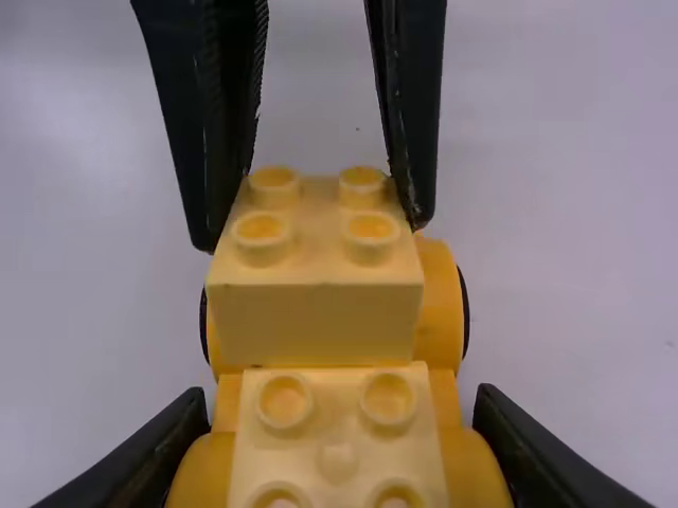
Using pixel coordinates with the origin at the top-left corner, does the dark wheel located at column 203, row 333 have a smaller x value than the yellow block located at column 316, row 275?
yes
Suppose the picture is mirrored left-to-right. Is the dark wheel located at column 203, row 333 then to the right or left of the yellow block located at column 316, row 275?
right
